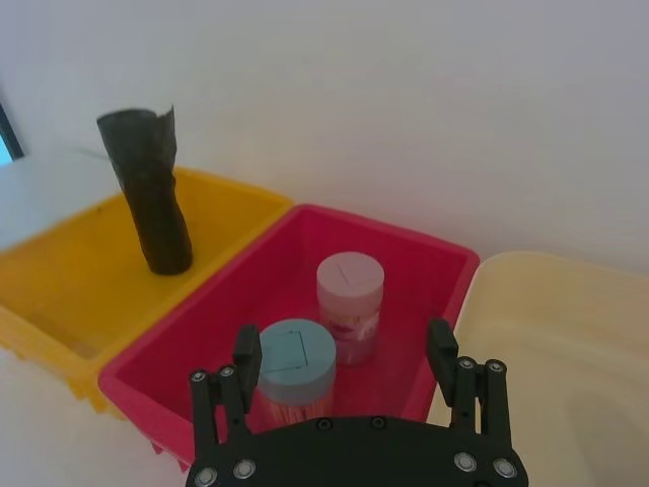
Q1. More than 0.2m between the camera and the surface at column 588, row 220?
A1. Yep

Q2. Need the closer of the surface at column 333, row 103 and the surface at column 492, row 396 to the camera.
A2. surface at column 492, row 396

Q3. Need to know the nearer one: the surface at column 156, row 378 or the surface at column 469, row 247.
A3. surface at column 156, row 378

